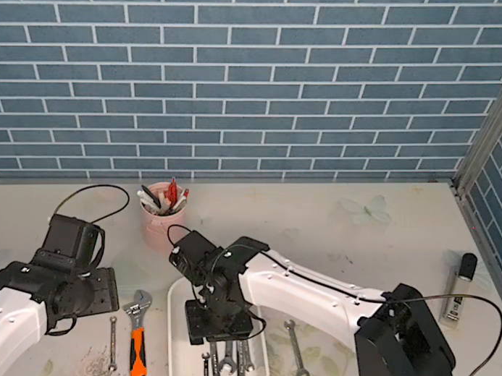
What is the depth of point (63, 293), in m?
0.615
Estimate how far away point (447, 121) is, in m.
1.147
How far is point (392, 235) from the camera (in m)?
1.152
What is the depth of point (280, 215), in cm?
116.5
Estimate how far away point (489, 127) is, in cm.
113.4
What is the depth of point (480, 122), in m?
1.151
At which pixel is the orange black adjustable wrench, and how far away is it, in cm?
(142, 301), 101.7 cm
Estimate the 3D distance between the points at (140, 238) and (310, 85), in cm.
46.7
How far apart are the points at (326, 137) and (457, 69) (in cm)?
28.1
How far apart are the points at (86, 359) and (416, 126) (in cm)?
84.0
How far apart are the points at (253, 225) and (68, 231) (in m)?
0.573
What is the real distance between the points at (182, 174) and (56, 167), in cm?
29.3
